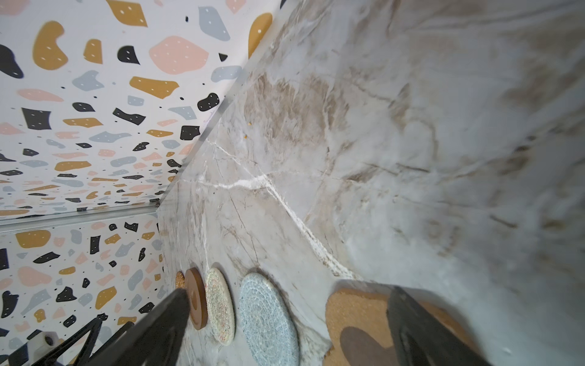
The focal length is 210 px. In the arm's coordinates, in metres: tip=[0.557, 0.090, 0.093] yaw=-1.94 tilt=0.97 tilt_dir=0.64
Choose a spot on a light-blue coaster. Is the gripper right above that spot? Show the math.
Light-blue coaster: pixel (269, 329)
Where the gripper would land: (364, 260)
Offset right in the picture ≈ -0.106 m
Offset up in the picture ≈ -0.098 m
Picture right, in the arm's axes = (cos(yaw), sin(yaw)) = (cos(-1.94), sin(-1.94)) = (-0.361, -0.933)
Picture up, in the arm's axes = (-sin(yaw), cos(yaw)) = (0.933, -0.361)
Move = offset right × picture right + offset up × picture up = -0.106 × (-0.361, -0.933) + (-0.098) × (0.933, -0.361) = (-0.053, 0.134) m
Target = tip + move = (0.557, 0.090) + (-0.053, 0.134) = (0.504, 0.224) m
Length of the move = √((-0.053)² + 0.134²) = 0.144 m
Lined up (within 0.02 m)? 0.144 ≥ 0.02, so no
